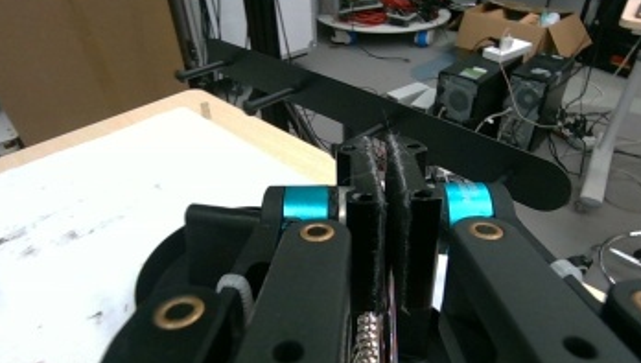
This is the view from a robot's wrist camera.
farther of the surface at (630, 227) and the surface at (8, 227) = the surface at (630, 227)
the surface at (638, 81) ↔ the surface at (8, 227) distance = 1.70 m
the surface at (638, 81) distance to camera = 1.30 m
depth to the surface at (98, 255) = 0.40 m
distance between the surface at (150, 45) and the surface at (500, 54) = 1.48 m
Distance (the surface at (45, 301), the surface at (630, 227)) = 1.56 m
